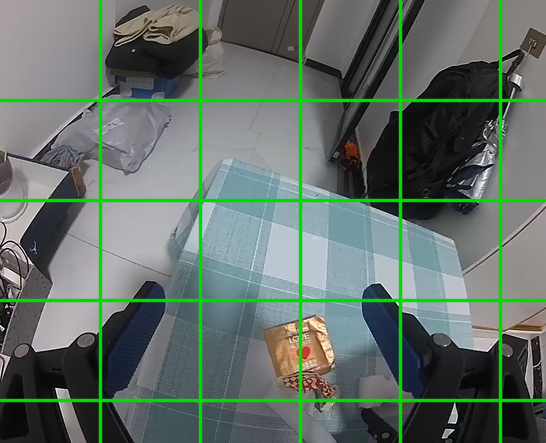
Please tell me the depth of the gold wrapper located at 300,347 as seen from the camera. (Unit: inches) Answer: Roughly 9.0 inches.
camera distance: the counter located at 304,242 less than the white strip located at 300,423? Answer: No.
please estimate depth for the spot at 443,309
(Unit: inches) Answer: Roughly 12.3 inches.
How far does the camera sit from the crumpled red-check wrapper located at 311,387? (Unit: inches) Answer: Roughly 7.6 inches.
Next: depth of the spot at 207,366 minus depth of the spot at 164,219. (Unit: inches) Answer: Roughly -21.8 inches.
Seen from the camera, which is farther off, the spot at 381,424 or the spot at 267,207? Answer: The spot at 267,207.
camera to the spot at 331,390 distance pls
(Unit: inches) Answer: Roughly 7.9 inches.
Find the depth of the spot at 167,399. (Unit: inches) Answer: Roughly 6.6 inches.
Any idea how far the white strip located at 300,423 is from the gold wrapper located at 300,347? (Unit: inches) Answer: Roughly 3.0 inches.
